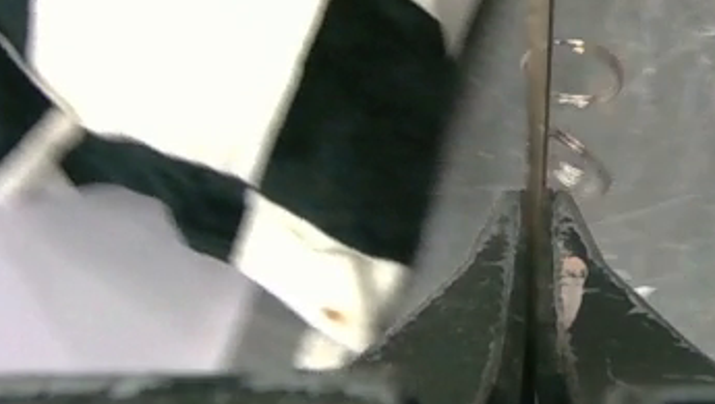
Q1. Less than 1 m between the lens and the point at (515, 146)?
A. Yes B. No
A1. A

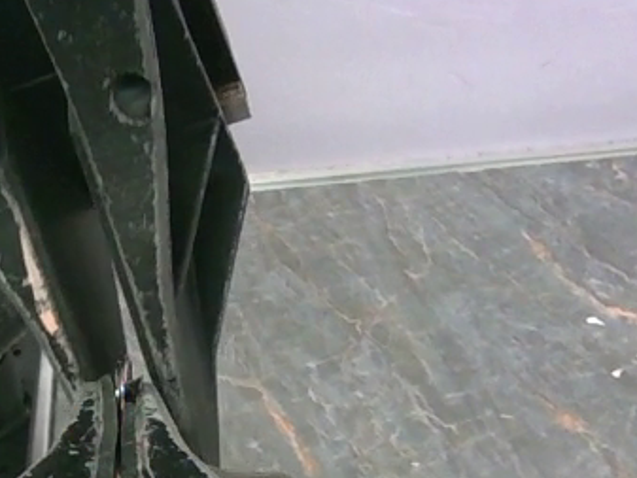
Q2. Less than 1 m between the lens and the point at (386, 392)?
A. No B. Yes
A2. B

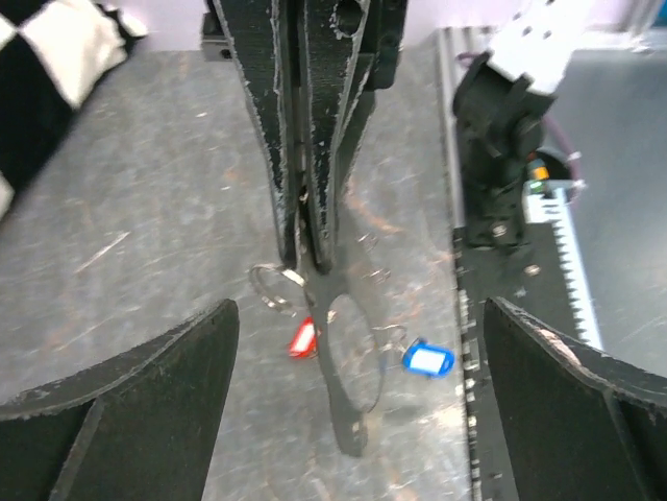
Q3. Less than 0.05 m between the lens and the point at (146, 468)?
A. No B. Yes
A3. A

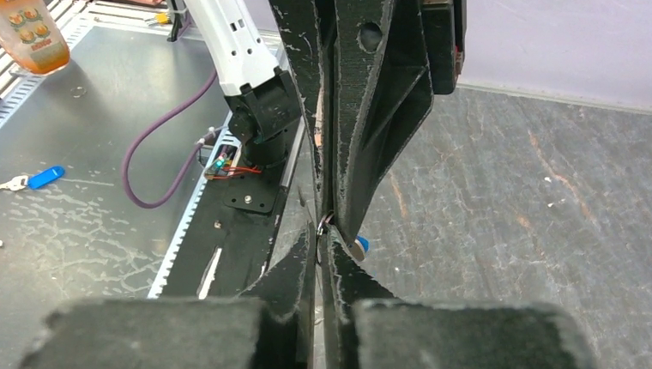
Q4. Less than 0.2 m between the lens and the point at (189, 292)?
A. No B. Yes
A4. A

